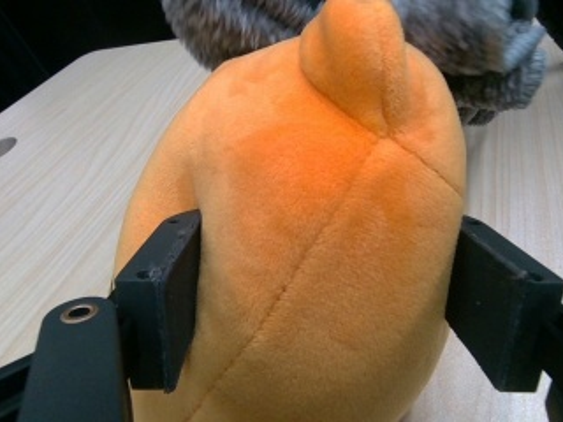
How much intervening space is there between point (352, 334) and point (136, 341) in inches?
1.60

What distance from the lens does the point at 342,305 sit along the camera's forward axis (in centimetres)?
7.6

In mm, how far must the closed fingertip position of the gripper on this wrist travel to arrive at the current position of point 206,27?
82

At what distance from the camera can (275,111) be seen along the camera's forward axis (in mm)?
80

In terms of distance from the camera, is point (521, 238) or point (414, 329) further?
point (521, 238)

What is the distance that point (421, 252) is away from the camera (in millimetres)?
77

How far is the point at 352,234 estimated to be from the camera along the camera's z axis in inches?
2.93

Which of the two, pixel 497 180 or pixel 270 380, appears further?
pixel 497 180

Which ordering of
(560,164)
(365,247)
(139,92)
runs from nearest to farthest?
(365,247)
(560,164)
(139,92)

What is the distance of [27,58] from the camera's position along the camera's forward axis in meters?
1.389

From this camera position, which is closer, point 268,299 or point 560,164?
point 268,299

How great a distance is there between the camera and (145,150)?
0.322 metres

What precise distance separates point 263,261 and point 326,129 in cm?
2.9

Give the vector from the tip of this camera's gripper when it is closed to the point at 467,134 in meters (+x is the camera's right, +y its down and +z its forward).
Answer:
(0.107, -0.056, 0.126)

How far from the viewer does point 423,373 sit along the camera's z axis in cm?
8.6

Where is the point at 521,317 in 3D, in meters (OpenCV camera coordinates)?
(0.042, 0.019, 0.066)

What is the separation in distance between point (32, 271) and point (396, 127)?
0.257 meters

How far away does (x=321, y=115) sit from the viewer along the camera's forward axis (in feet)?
0.254

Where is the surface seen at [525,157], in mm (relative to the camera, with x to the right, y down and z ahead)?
(139, -31, 215)

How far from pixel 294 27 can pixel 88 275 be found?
0.187 m

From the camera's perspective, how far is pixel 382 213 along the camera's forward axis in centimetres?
7.4

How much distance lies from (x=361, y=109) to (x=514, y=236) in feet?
0.479

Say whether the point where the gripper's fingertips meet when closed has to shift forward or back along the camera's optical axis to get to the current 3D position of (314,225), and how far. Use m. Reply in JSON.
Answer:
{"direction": "back", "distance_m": 0.039}

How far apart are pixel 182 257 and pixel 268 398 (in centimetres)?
3.3

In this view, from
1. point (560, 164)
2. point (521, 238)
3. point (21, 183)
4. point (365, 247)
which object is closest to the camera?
point (365, 247)

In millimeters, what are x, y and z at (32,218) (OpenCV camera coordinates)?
(-189, 6, 290)

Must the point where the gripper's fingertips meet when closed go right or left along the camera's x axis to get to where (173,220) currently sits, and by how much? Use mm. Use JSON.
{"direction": "left", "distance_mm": 36}
